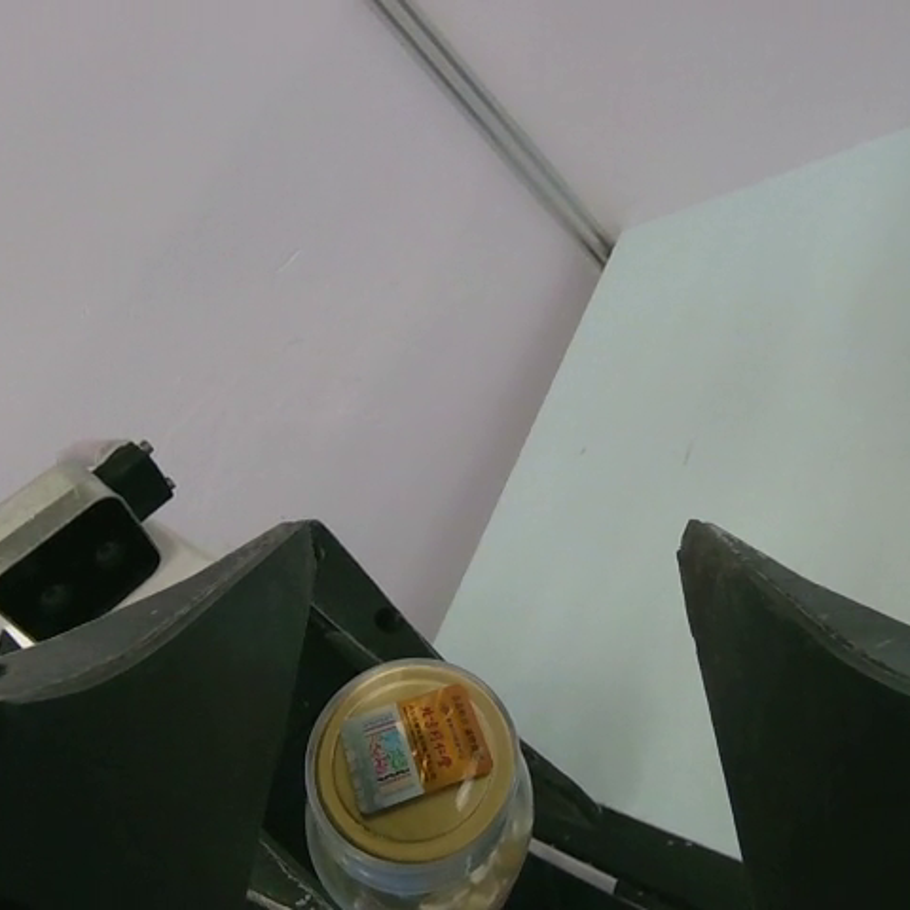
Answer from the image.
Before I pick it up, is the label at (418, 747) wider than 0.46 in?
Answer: yes
